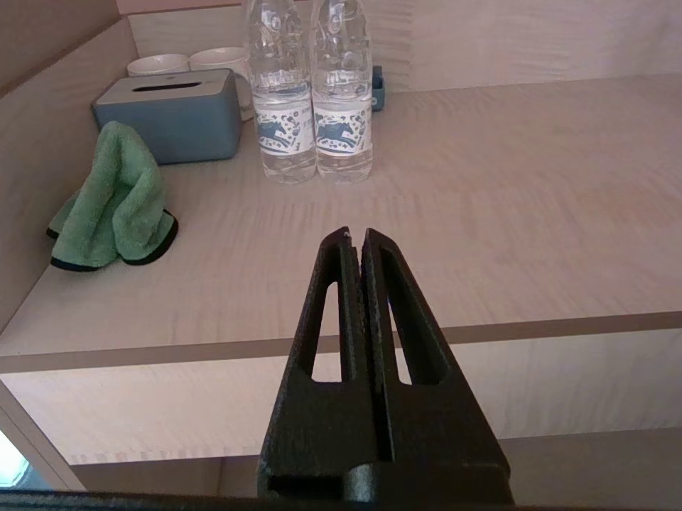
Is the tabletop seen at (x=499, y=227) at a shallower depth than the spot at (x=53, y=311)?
No.
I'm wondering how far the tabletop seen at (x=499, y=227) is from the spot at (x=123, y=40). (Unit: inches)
The distance is about 22.5 inches.
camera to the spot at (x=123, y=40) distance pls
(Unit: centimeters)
That's 64.1 centimeters.
